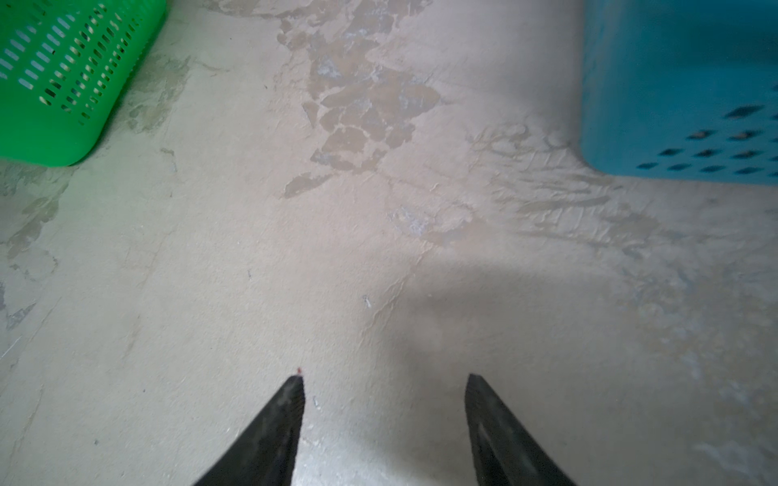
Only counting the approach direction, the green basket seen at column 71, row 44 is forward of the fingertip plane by 7.5 inches.
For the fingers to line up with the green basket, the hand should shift 9.4 inches to the left.
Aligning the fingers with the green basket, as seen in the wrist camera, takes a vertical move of 4.7 inches up.
